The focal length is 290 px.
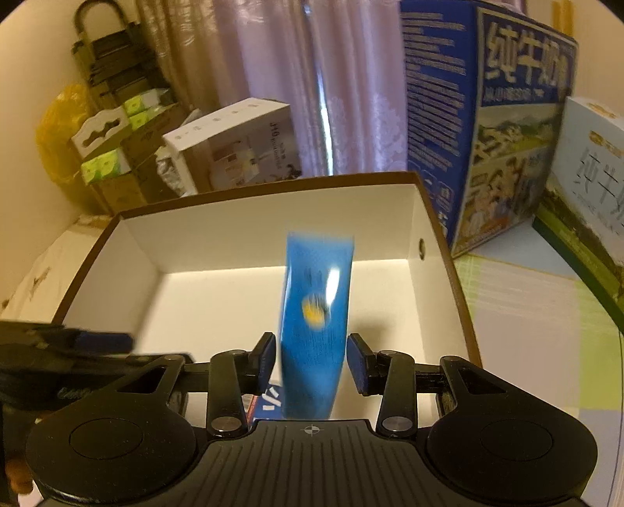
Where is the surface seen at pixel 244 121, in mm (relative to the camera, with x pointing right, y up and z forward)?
(-97, 212, 371)

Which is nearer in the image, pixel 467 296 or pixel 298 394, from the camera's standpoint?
pixel 298 394

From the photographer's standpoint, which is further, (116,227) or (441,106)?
(116,227)

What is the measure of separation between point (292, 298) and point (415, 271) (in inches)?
7.01

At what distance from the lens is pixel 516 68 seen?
16.1 cm

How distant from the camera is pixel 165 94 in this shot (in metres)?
1.001

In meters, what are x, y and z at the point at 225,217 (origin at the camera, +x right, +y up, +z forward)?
(-0.092, 0.054, 0.294)

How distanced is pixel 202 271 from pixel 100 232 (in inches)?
41.89

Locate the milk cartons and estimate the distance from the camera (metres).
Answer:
(507, 129), 0.208 metres

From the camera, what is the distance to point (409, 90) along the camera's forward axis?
0.238m

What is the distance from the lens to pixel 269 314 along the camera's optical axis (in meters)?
0.309

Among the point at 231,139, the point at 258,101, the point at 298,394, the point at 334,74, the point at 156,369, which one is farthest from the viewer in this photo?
the point at 334,74

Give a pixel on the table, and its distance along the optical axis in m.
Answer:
(527, 320), 0.250 m

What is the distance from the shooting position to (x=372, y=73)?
98.1 cm

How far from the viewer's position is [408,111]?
0.259 m

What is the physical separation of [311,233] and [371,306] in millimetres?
99

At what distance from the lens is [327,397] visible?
136 mm

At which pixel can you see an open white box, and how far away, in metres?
[273,199], 0.275 metres

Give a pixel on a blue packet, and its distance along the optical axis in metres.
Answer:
(316, 328), 0.143 metres

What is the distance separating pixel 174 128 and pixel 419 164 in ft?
3.600

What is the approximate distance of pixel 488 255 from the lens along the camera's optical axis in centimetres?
31.7
